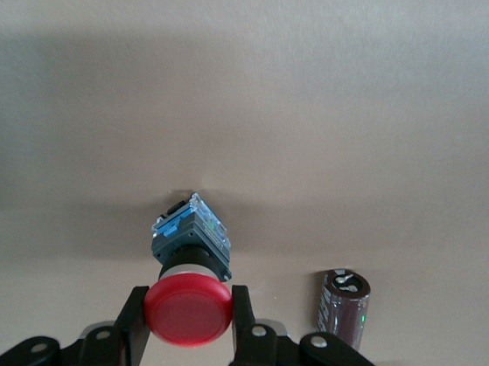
Guess how far the red button is from the lens. Reply in plain English.
It's about 138 mm away.
Could you tell me the width of the red button? Reply in plain English.
Roughly 36 mm.
